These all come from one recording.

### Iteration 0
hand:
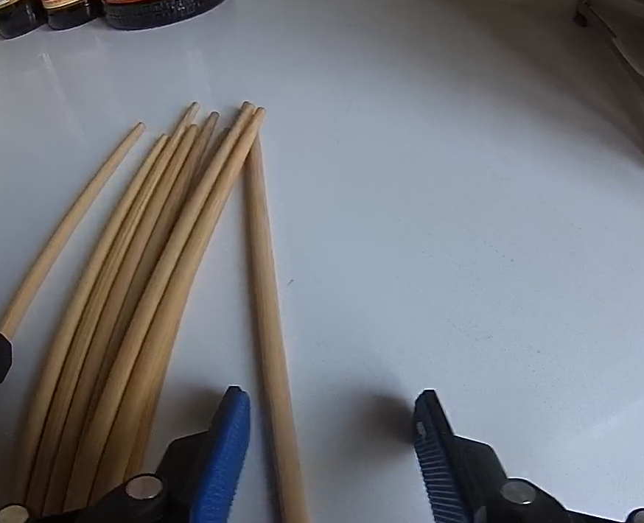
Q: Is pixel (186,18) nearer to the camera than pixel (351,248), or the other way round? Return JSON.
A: {"result": "pixel (351,248)"}
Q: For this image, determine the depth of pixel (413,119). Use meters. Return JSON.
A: {"result_m": 0.20}

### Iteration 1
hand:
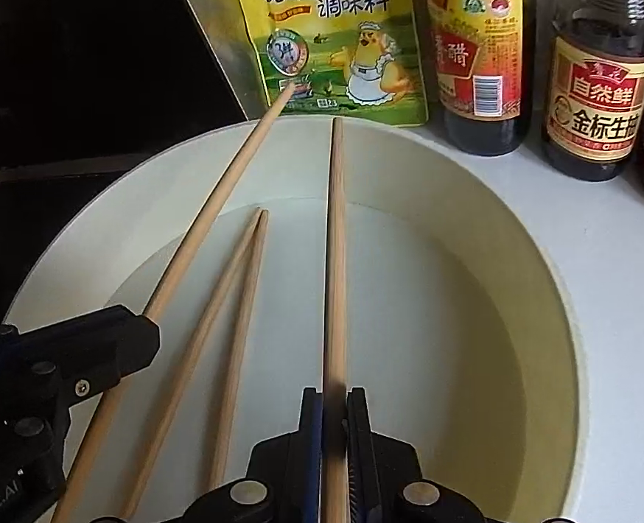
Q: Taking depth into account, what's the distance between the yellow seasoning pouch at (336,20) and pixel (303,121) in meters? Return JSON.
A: {"result_m": 0.11}
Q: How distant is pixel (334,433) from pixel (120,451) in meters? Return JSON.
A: {"result_m": 0.16}

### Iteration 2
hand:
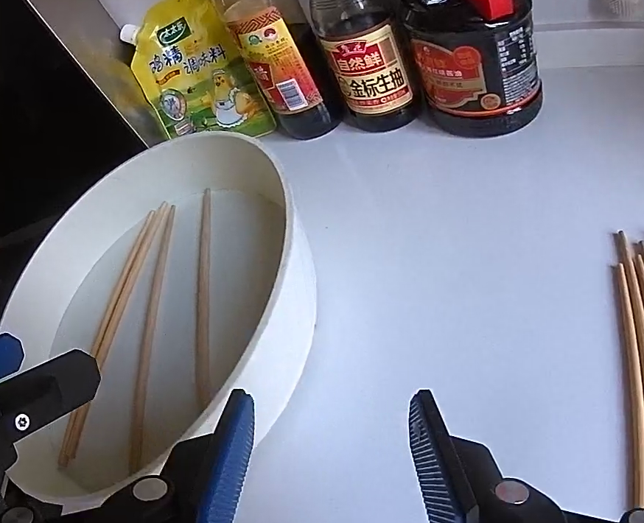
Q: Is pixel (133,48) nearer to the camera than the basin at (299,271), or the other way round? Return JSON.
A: {"result": "basin at (299,271)"}
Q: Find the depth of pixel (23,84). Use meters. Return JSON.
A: {"result_m": 0.37}
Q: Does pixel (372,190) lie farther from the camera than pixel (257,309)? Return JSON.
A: {"result": true}
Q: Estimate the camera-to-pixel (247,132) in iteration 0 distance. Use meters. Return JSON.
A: {"result_m": 0.19}
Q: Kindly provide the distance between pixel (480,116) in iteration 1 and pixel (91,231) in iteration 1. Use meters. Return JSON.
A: {"result_m": 0.25}
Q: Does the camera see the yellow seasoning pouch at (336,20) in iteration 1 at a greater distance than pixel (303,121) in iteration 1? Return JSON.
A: {"result": true}
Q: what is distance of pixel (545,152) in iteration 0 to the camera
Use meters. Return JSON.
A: {"result_m": 0.19}
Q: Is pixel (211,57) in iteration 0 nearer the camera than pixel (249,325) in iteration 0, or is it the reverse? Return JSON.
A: {"result": "pixel (249,325) in iteration 0"}
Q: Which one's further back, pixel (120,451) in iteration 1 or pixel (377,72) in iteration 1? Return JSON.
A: {"result": "pixel (377,72) in iteration 1"}
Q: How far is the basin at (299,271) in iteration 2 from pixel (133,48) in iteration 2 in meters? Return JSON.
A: {"result_m": 0.36}
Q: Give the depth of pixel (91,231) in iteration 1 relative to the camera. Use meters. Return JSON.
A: {"result_m": 0.25}
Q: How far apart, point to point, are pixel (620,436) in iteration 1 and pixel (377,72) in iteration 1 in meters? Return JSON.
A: {"result_m": 0.27}
